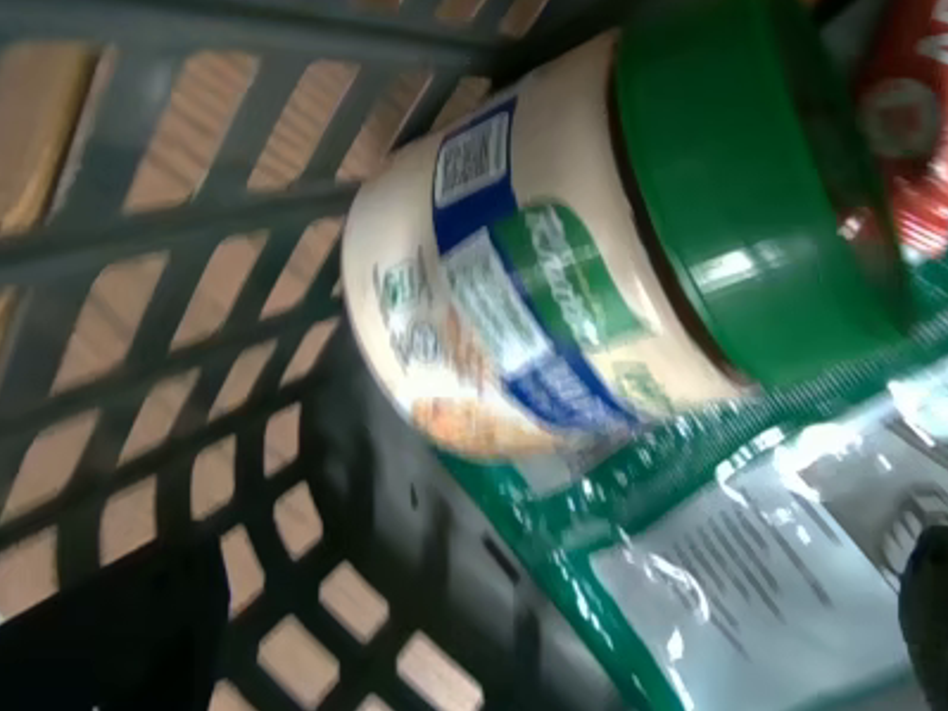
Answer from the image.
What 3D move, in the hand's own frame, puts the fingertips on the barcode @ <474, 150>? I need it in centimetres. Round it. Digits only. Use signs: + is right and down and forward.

(-1, -4, 5)

